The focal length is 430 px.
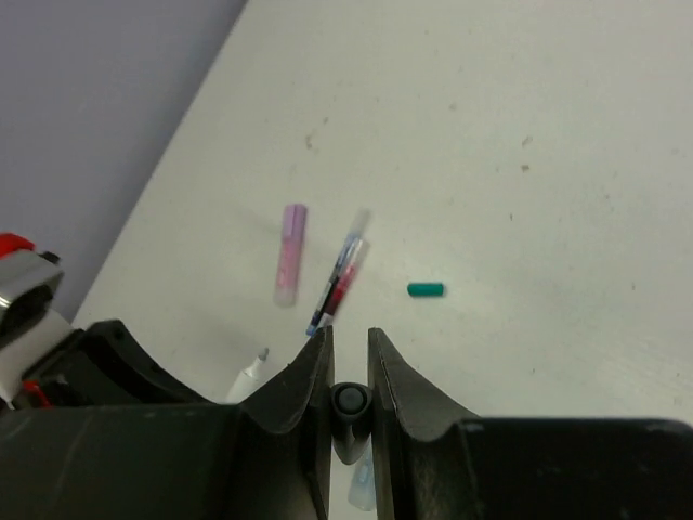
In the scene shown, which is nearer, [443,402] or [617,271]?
[443,402]

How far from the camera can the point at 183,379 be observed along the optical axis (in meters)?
0.511

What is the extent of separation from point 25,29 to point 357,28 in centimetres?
43.2

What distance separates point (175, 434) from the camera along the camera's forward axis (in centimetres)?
3.7

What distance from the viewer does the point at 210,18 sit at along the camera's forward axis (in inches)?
28.09

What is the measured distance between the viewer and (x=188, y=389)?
0.278 m

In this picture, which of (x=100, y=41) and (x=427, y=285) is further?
(x=100, y=41)

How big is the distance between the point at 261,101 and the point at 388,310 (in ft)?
1.240

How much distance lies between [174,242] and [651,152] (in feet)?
1.851

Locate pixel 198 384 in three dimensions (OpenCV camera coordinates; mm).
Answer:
(-183, 137, 496)

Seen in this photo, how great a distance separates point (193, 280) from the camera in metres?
0.558

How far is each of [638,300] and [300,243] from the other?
0.320m

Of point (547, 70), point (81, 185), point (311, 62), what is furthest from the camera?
point (81, 185)

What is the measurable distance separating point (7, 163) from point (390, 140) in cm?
53.4

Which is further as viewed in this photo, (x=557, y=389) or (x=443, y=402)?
(x=557, y=389)

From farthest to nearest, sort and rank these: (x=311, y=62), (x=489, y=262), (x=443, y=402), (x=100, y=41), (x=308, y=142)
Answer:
(x=100, y=41), (x=311, y=62), (x=308, y=142), (x=489, y=262), (x=443, y=402)

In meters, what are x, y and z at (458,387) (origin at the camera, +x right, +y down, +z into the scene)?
(0.084, 0.098, 0.347)

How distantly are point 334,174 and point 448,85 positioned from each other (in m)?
0.155

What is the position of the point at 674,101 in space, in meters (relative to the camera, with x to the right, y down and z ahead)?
(0.251, -0.130, 0.331)

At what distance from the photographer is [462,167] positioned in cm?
40.6

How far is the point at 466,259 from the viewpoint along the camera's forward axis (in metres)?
0.377

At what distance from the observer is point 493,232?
14.65 inches

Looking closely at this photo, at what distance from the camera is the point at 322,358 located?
0.114 m
